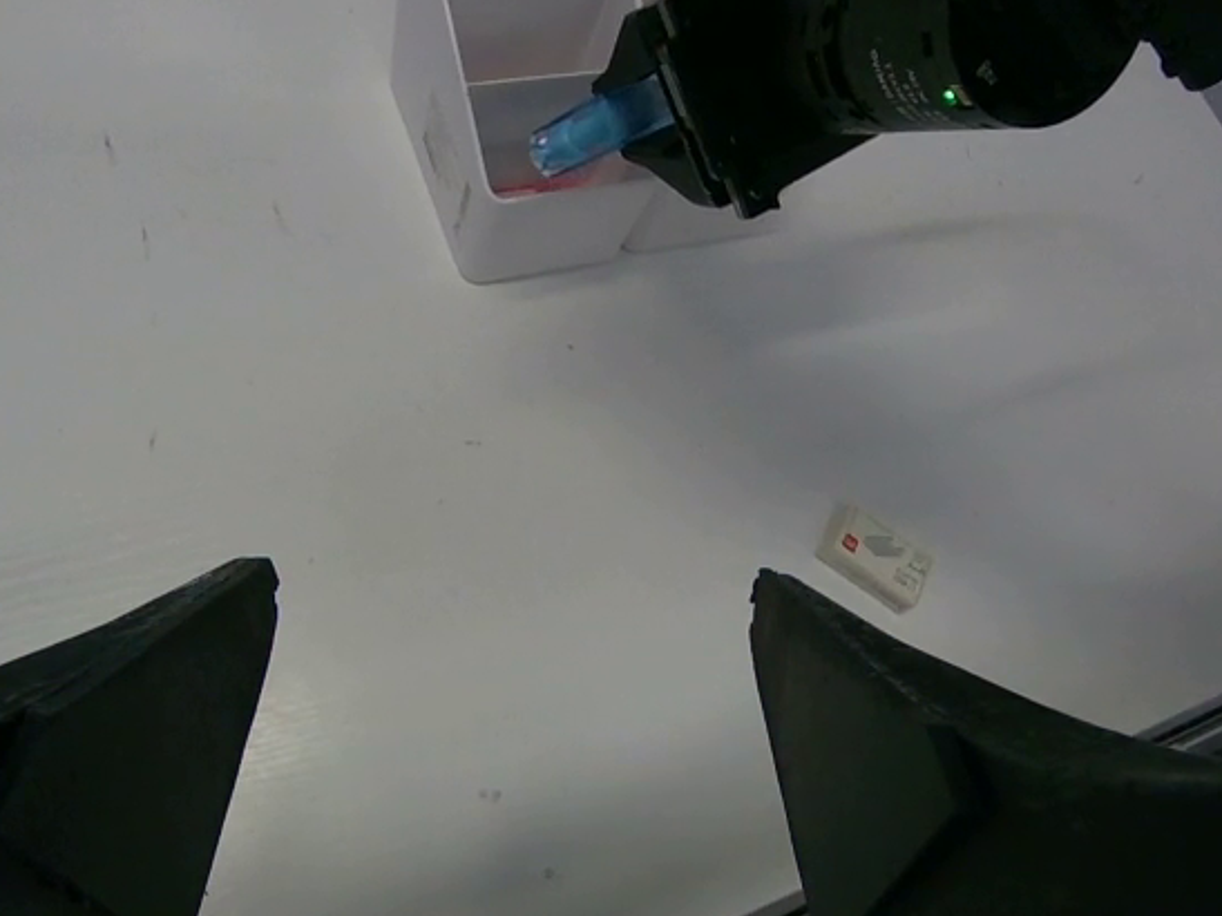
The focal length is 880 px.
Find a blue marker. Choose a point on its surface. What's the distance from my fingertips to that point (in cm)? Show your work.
Where the fingertips would meet: at (507, 584), depth ~ 14.9 cm
Blue marker: at (615, 119), depth ~ 34.9 cm
Forward = object depth - fingertip depth = 34.9 - 14.9 = 20.0 cm
Right of the fingertips ~ 3.5 cm
Down from the fingertips ~ -16.3 cm
Distance = sqrt(forward**2 + right**2 + down**2) = sqrt(20.0**2 + 3.5**2 + (-16.3)**2) = 26.0 cm
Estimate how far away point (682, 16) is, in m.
0.285
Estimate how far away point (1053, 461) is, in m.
0.513
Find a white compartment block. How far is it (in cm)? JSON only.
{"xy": [506, 36], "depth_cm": 43.1}
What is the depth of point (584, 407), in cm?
44.3
